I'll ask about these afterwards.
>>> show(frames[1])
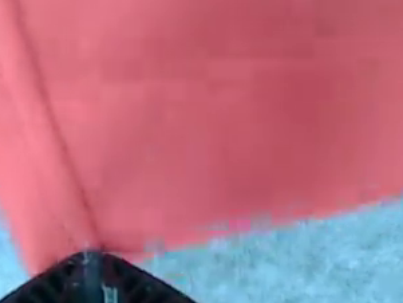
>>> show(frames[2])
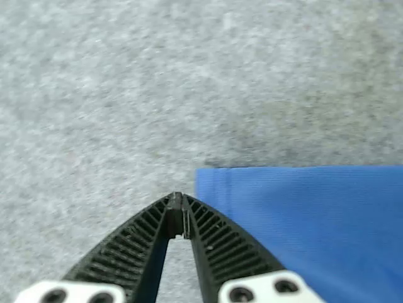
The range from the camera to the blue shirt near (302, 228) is 15.6 cm.
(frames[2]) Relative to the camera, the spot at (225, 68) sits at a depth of 16.0 cm.
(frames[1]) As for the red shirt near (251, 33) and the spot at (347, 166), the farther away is the spot at (347, 166).
